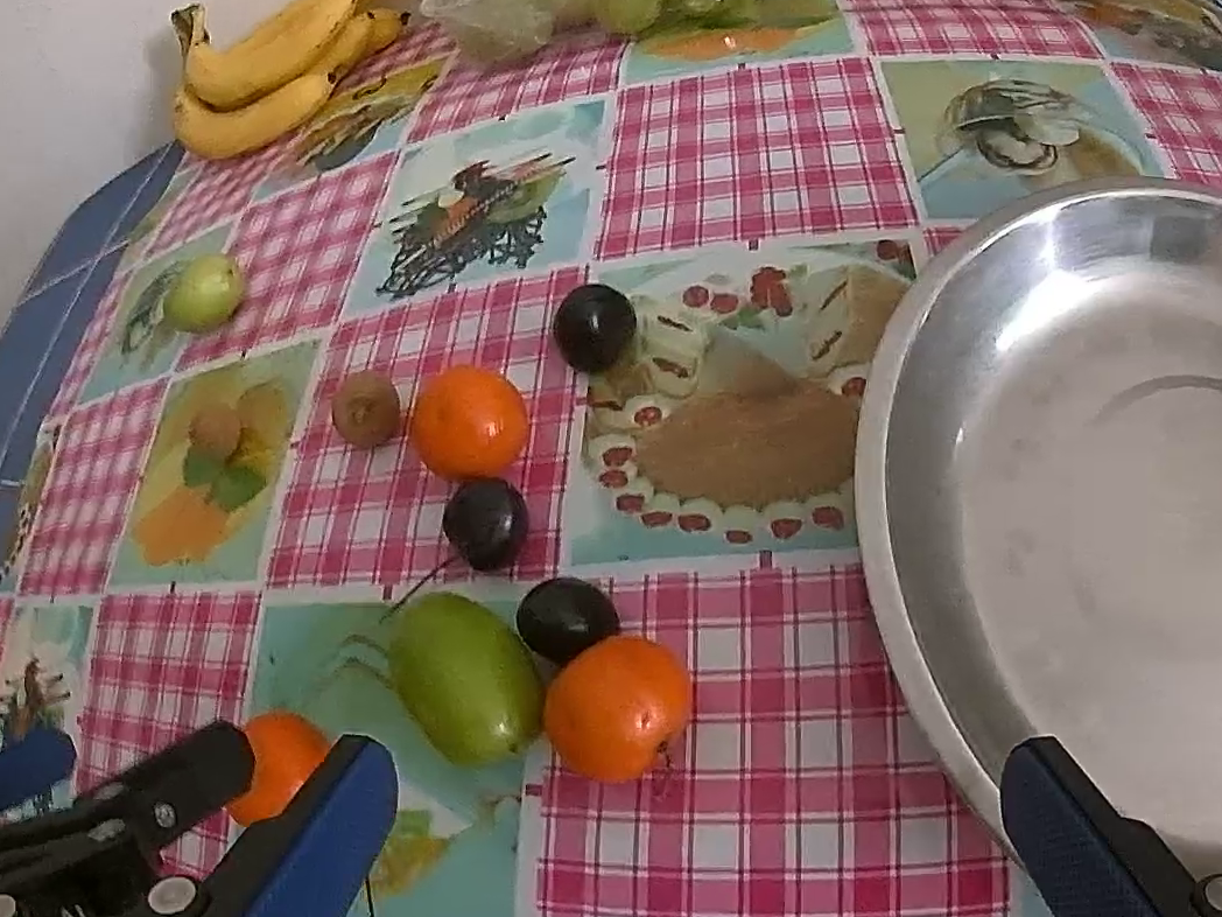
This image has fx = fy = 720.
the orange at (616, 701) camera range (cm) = 15.7
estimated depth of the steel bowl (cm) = 17.3
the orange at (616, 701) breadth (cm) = 3.7
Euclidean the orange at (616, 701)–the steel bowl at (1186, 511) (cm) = 16.8
